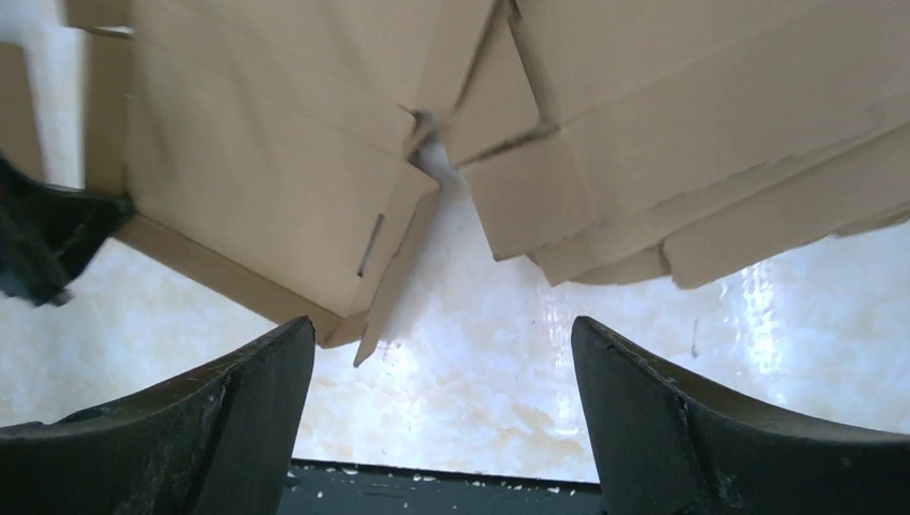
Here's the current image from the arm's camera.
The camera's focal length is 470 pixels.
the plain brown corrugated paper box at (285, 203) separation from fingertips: 21.9 cm
